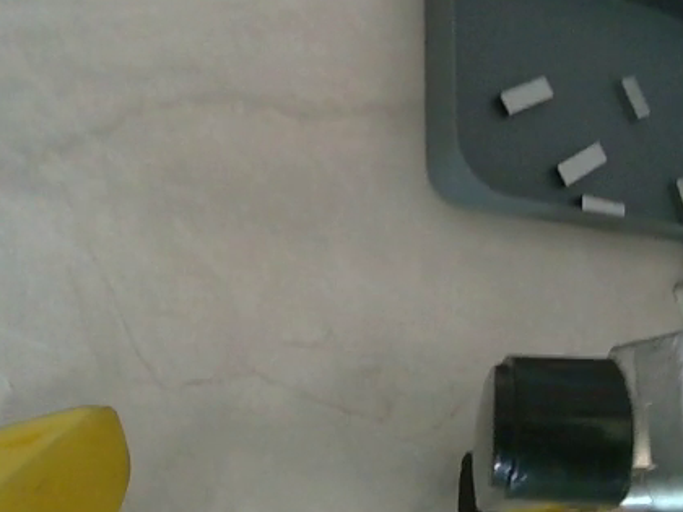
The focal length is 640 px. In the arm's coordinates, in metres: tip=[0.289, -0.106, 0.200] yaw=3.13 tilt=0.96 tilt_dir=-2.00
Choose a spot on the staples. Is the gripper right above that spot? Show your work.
Staples: at (526, 96)
Where the gripper would land: (192, 454)
Error right in the image ≈ 0.151 m
Error up in the image ≈ 0.185 m
Image right, in the arm's axes = (cos(yaw), sin(yaw)) = (cos(3.13), sin(3.13)) = (-1.000, 0.012)
Image up, in the arm's axes = (-sin(yaw), cos(yaw)) = (-0.012, -1.000)
Move = error right × image right + error up × image up = 0.151 × (-1.000, 0.012) + 0.185 × (-0.012, -1.000) = (-0.153, -0.183) m
Target = tip + move = (0.289, -0.106) + (-0.153, -0.183) = (0.136, -0.289) m
Length of the move = √((-0.153)² + (-0.183)²) = 0.239 m
Lined up (within 0.02 m)? 0.239 ≥ 0.02, so no
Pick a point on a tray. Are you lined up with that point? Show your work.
Tray: at (600, 18)
Where the gripper would land: (192, 454)
Error right in the image ≈ 0.221 m
Error up in the image ≈ 0.266 m
Image right, in the arm's axes = (cos(yaw), sin(yaw)) = (cos(3.13), sin(3.13)) = (-1.000, 0.012)
Image up, in the arm's axes = (-sin(yaw), cos(yaw)) = (-0.012, -1.000)
Move = error right × image right + error up × image up = 0.221 × (-1.000, 0.012) + 0.266 × (-0.012, -1.000) = (-0.224, -0.263) m
Target = tip + move = (0.289, -0.106) + (-0.224, -0.263) = (0.065, -0.369) m
Length of the move = √((-0.224)² + (-0.263)²) = 0.345 m
Lined up (within 0.02 m)? 0.345 ≥ 0.02, so no
